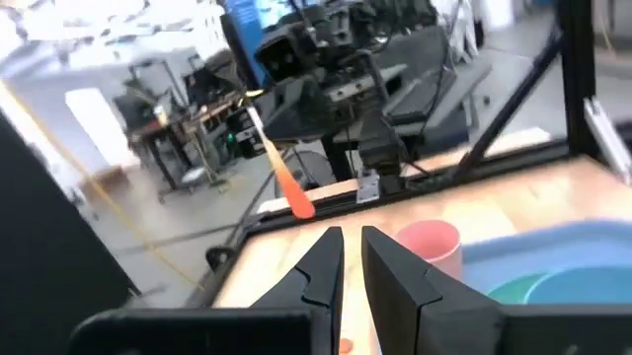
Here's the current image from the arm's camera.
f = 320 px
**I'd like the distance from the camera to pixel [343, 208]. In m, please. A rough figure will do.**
0.72 m

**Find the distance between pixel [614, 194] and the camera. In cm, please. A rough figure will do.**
49 cm

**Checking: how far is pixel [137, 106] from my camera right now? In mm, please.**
4642 mm

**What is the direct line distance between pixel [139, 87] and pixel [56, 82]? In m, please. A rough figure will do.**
0.96 m

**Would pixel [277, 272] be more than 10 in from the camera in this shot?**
yep

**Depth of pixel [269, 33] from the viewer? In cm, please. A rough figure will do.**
34 cm

